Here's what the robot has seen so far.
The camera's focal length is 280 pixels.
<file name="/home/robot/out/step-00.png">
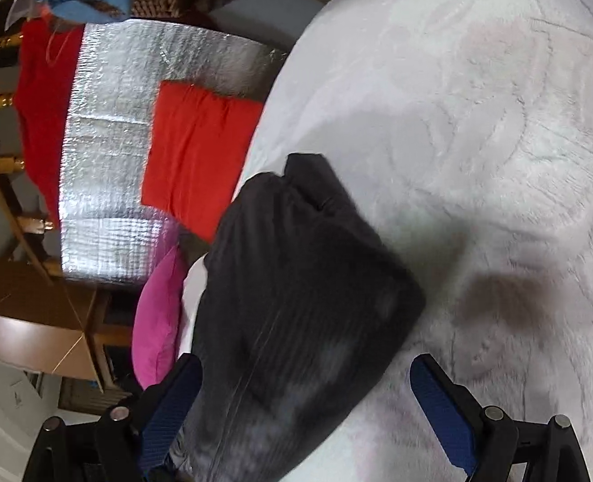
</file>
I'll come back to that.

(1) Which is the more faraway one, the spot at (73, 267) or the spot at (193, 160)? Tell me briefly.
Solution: The spot at (73, 267) is the more distant one.
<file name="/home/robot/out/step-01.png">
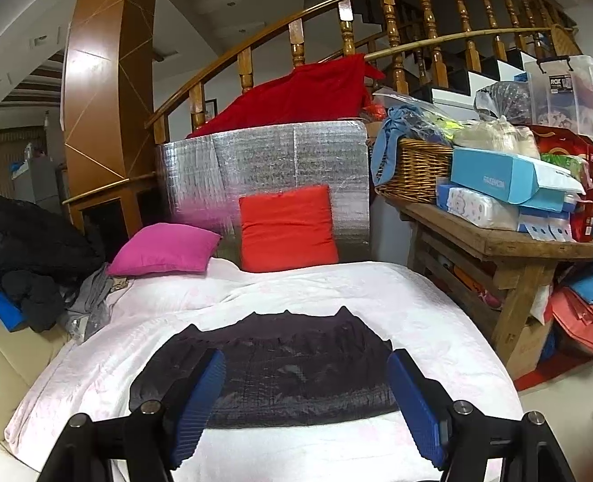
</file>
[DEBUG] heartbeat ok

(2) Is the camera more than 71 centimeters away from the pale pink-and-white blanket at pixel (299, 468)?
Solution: No.
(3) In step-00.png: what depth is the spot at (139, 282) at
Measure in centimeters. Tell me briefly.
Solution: 98.0 centimeters, roughly.
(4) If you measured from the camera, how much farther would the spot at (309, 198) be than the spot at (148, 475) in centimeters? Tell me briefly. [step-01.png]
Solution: Approximately 117.8 centimeters.
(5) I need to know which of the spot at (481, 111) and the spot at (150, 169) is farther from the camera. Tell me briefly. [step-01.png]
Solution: I'd go with the spot at (150, 169).
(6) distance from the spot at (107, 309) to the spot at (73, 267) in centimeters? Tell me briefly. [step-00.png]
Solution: Roughly 22.8 centimeters in a straight line.
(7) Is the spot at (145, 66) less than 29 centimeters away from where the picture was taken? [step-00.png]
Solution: No.
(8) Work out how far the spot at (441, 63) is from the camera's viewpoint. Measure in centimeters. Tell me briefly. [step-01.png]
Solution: The spot at (441, 63) sits about 113.8 centimeters away.
